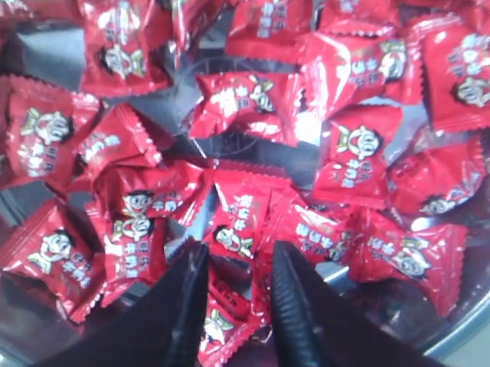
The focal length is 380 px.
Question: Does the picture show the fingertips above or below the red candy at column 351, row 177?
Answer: below

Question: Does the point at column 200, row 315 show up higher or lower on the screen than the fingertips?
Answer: lower

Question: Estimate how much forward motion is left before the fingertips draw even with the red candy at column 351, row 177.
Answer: about 2.9 cm

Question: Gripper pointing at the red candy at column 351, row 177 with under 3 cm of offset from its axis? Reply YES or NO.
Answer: NO

